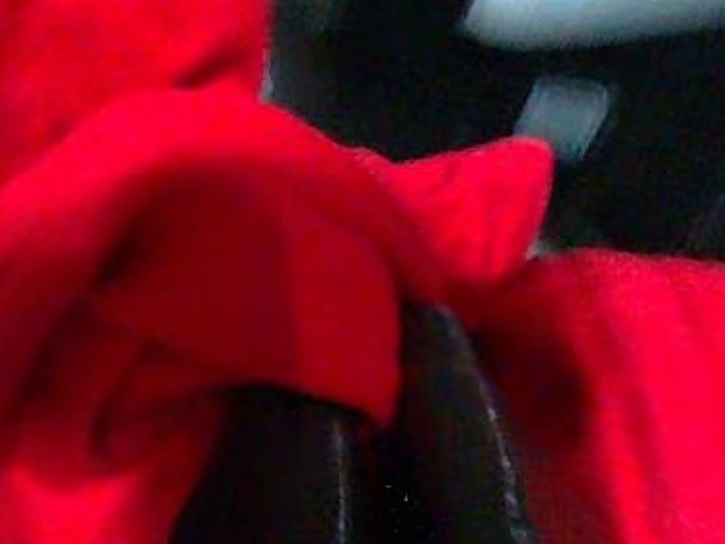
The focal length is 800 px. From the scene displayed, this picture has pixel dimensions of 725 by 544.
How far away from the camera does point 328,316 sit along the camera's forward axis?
7.1cm

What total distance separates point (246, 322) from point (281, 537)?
19mm

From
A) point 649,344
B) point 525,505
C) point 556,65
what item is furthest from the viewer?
point 556,65

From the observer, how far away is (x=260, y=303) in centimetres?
7.0

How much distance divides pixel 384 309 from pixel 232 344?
14mm

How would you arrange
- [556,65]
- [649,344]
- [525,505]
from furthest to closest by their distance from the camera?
[556,65], [649,344], [525,505]

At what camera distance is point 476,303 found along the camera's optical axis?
0.103m

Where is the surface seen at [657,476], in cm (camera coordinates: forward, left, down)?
(8.8, -3.2, 2.2)

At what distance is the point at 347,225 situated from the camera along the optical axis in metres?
0.075

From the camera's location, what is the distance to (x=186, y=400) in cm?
7.6

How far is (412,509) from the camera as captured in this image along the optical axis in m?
0.066

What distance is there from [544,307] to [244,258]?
0.136 ft

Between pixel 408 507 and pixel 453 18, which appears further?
pixel 453 18

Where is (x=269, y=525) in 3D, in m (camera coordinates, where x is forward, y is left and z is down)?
(0.060, 0.007, 0.019)

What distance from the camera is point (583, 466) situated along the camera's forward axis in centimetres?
8.8

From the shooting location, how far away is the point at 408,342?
0.074m

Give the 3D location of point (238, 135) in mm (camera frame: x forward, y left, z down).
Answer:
(71, 11, -12)

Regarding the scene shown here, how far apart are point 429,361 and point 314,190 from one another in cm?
1.9

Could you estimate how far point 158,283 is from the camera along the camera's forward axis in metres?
0.073

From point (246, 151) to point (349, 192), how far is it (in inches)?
0.43

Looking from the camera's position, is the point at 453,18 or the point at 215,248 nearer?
the point at 215,248

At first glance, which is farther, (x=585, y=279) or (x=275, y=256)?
(x=585, y=279)

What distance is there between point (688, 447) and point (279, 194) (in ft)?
0.175
